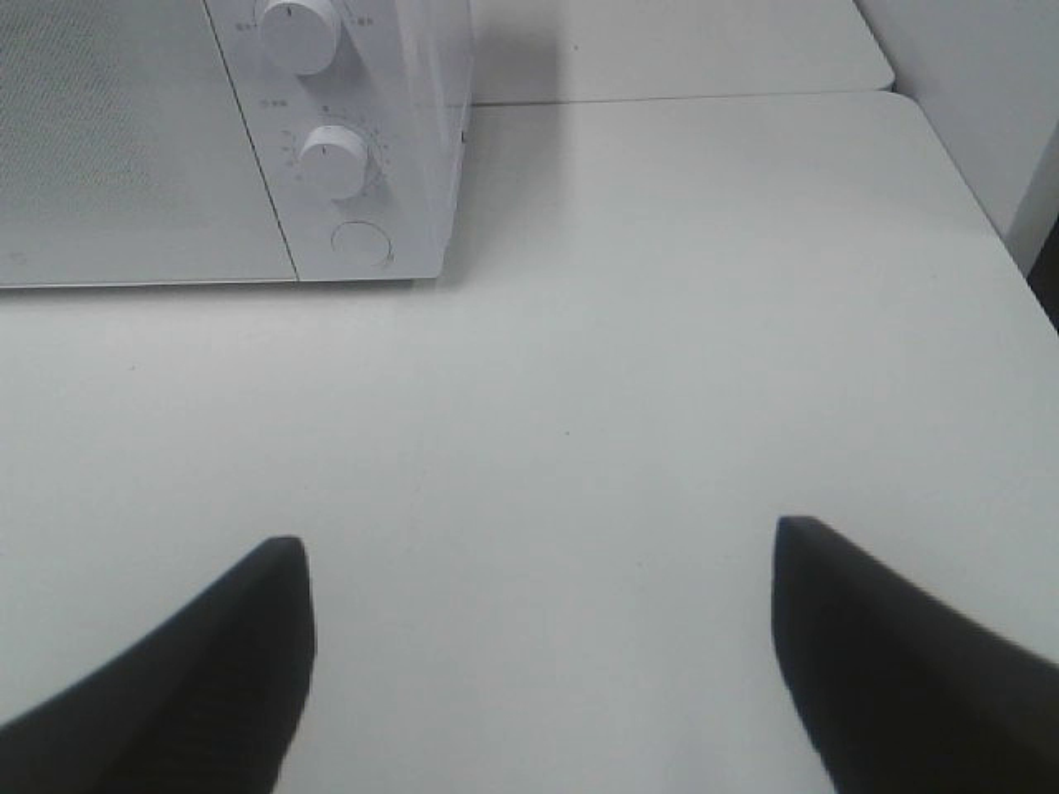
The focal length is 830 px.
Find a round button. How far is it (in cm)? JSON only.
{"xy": [300, 28], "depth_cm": 39.1}
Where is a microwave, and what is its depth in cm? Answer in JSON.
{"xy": [192, 141], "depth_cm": 44.9}
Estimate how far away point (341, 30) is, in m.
0.404
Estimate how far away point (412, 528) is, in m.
0.416
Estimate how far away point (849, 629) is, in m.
0.096
